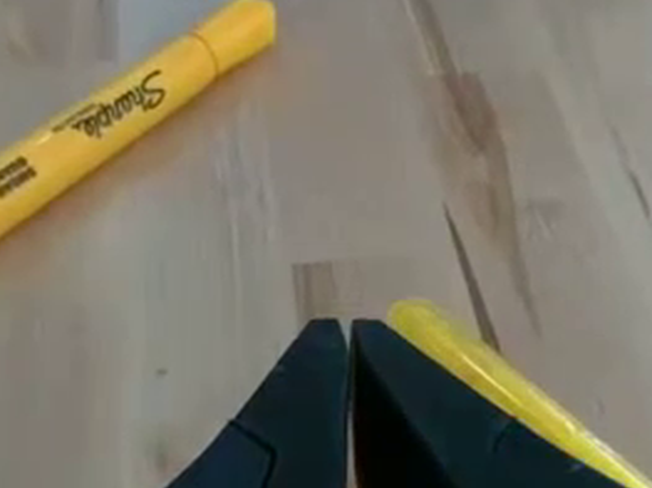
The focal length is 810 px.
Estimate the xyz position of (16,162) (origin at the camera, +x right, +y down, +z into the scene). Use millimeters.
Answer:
(-80, -21, 202)

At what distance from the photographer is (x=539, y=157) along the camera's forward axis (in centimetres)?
23.5

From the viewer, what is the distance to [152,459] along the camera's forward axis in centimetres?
17.9

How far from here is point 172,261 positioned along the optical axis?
0.21m

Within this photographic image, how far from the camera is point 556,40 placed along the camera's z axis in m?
0.26

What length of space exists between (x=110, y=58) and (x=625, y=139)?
15.8 centimetres

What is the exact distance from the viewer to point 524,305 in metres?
0.21

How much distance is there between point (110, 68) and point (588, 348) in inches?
6.25

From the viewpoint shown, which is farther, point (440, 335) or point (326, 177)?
point (326, 177)

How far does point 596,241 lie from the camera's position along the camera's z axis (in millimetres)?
219

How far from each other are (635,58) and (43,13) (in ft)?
0.63

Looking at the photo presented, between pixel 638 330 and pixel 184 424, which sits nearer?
pixel 184 424

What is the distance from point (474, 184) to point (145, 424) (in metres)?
0.11

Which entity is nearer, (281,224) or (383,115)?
(281,224)

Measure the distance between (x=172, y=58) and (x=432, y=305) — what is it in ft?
0.33

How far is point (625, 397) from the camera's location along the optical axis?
0.639ft

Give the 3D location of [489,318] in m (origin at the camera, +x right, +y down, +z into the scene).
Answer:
(0.040, 0.018, 0.204)

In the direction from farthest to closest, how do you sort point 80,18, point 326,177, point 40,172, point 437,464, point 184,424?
1. point 80,18
2. point 326,177
3. point 40,172
4. point 184,424
5. point 437,464

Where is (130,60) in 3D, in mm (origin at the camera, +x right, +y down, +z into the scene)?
(-61, -57, 247)

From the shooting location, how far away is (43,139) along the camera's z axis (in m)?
0.21

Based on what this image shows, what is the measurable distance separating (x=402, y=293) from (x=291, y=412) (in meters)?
0.13

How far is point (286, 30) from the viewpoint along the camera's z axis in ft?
0.85

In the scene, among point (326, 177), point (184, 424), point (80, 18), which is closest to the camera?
point (184, 424)
